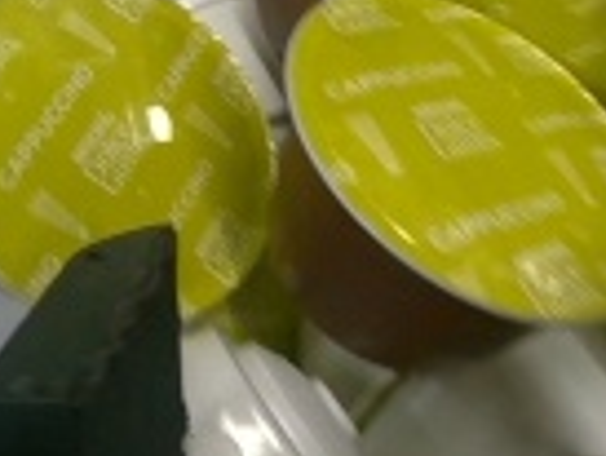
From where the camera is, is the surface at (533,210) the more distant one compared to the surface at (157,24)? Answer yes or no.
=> No.
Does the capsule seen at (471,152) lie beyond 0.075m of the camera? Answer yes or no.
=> Yes.
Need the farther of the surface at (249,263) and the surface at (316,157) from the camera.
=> The surface at (249,263).
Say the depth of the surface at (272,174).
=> 0.152m.
